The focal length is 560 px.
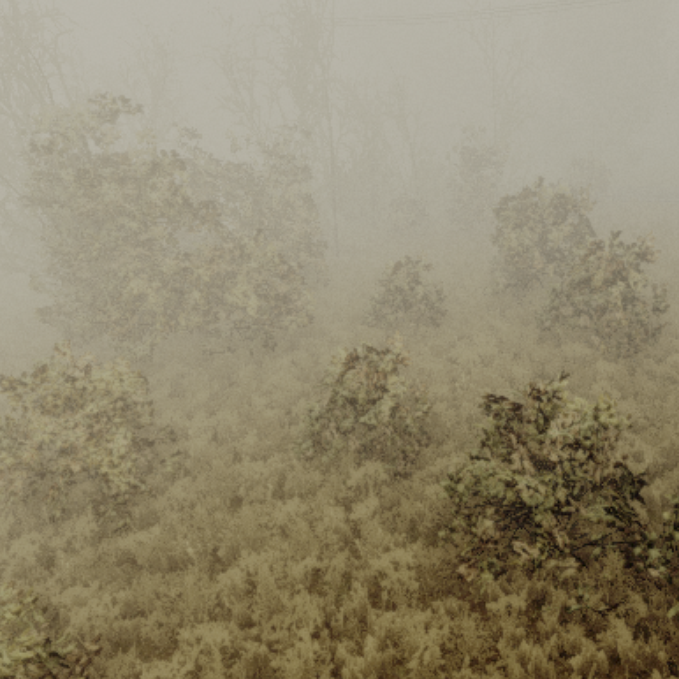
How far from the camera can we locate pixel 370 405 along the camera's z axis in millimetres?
9138

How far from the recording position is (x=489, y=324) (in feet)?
48.4

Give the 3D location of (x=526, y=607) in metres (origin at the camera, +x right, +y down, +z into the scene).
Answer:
(2.28, 3.21, 6.80)

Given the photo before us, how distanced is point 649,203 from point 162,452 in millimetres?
30524

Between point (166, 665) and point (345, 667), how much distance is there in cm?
197

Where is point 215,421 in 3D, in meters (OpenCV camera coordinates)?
(-2.26, 1.50, 11.42)

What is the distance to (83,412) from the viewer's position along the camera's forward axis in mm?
9270

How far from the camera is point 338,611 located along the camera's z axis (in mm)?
7285

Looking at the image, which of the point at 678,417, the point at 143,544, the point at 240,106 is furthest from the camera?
the point at 240,106

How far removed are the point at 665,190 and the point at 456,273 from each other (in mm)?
23395

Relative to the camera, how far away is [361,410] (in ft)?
30.0

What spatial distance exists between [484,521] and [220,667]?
3.01 m

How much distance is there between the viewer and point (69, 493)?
9.53m

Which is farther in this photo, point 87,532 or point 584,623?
point 87,532

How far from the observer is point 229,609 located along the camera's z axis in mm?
7627

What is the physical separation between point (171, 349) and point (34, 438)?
242 inches

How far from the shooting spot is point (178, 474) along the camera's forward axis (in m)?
10.7

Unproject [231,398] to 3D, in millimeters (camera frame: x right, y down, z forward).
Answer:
(-2072, 1127, 11948)

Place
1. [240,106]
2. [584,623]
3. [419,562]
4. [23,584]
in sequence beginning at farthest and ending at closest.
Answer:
1. [240,106]
2. [23,584]
3. [419,562]
4. [584,623]

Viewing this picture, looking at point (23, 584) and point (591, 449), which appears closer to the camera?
point (591, 449)

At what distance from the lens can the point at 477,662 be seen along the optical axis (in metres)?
6.29

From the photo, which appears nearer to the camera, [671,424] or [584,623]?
[584,623]
